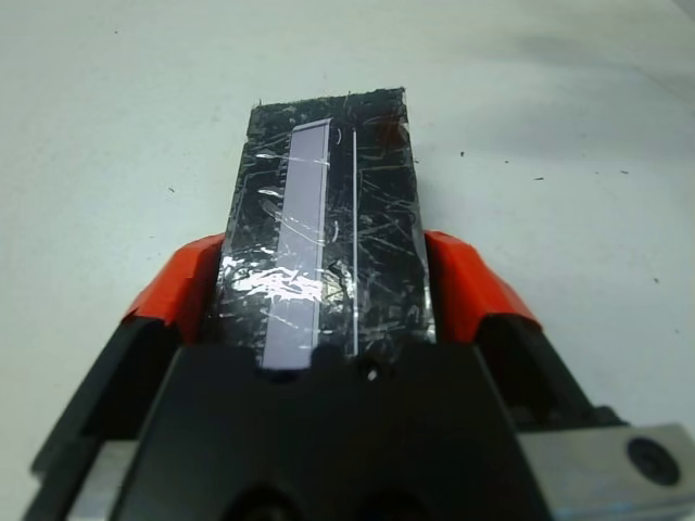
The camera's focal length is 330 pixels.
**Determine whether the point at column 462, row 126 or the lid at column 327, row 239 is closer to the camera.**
lid at column 327, row 239

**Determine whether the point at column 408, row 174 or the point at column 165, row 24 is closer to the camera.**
point at column 408, row 174

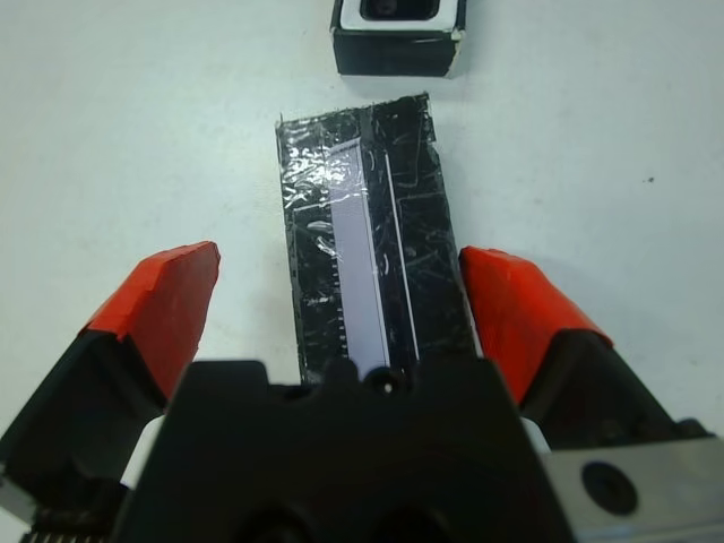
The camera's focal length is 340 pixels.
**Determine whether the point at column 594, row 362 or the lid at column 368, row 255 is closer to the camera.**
point at column 594, row 362

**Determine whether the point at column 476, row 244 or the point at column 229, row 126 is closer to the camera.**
point at column 476, row 244

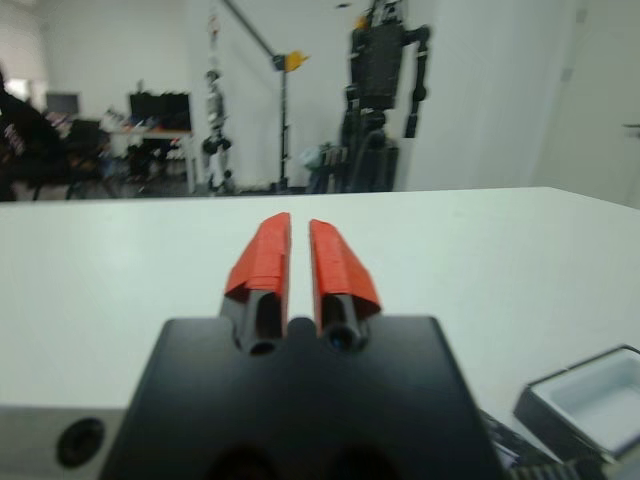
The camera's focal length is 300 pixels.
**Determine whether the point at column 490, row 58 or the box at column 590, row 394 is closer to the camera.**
box at column 590, row 394

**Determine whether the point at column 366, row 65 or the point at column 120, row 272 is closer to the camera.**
point at column 120, row 272

